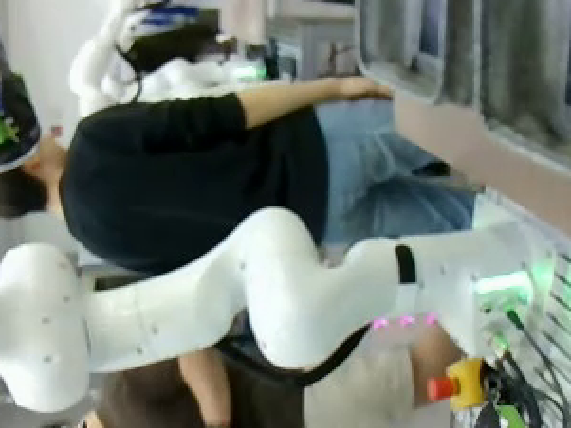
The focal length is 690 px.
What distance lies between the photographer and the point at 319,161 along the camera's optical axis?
1408 mm

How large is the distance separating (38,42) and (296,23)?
380.8 cm

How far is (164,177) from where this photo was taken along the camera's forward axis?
1.320 meters

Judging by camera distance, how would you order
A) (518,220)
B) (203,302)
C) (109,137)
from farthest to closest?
1. (109,137)
2. (518,220)
3. (203,302)

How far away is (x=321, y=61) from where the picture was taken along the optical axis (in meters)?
2.335

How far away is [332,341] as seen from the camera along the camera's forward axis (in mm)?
876

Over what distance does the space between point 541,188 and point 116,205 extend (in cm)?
87.1

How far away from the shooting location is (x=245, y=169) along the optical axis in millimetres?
1354

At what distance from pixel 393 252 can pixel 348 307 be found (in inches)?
4.03

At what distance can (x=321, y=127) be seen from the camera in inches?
56.36

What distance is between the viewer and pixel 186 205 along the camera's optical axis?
1.327 meters

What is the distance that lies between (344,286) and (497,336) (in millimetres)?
242

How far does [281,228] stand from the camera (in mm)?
880

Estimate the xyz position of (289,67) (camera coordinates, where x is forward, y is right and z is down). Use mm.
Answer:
(2410, 15, -518)

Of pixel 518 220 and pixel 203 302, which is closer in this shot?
pixel 203 302

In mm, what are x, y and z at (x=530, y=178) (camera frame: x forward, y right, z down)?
(674, 248, -37)

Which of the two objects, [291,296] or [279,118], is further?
[279,118]

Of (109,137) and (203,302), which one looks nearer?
(203,302)

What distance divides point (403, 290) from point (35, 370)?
479 mm

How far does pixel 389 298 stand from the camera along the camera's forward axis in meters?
0.905

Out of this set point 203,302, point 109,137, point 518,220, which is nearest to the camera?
point 203,302

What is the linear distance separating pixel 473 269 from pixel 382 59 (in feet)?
1.033

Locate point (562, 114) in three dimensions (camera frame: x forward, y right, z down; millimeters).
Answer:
(593, 251, -92)
